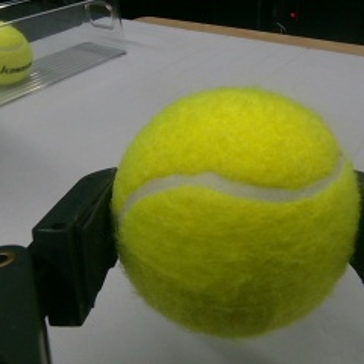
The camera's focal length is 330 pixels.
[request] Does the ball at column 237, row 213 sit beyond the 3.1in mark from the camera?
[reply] no
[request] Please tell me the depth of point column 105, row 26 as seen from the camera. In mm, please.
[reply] approximately 404mm
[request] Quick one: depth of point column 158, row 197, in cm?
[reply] approximately 5.8cm
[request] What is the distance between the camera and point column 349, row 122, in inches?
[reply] approximately 10.4in
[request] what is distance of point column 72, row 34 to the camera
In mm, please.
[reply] approximately 377mm
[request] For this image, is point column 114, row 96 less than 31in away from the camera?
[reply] yes
